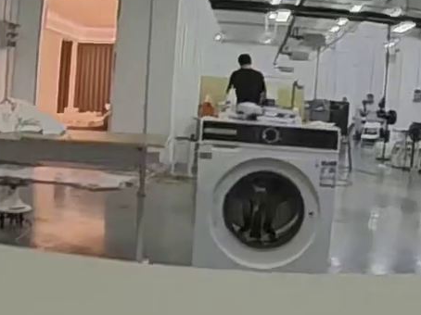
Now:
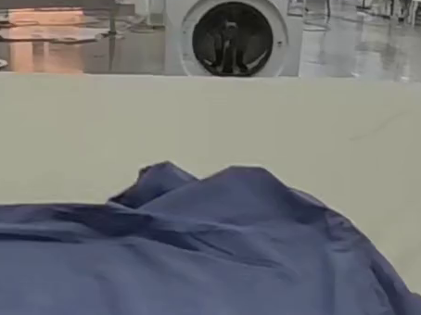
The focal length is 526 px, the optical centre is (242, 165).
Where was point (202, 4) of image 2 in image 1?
[234, 172]
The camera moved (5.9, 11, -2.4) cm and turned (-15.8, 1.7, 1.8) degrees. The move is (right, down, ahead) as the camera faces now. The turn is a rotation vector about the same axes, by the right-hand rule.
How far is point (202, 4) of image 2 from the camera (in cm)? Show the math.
Match in image 1: (234, 172)
Lens distortion: too large to triangulate
Depth by eye ~ 214.6 cm
